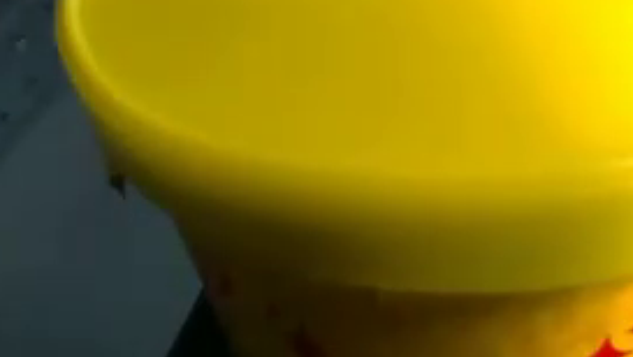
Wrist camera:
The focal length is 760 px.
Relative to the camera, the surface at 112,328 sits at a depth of 11.7 inches.
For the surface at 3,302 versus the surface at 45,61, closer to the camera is the surface at 3,302.
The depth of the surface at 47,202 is 13.7 inches.
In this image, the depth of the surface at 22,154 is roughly 14.7 inches.
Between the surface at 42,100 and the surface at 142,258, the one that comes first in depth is the surface at 142,258.
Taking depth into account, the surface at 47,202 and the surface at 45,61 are 3.1 inches apart.
